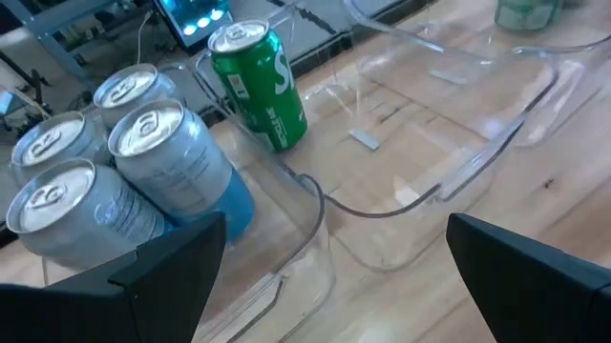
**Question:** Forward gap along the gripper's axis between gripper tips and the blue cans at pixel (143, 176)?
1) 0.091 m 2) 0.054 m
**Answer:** 1) 0.091 m

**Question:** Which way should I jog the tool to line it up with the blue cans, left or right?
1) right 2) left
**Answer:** 2) left

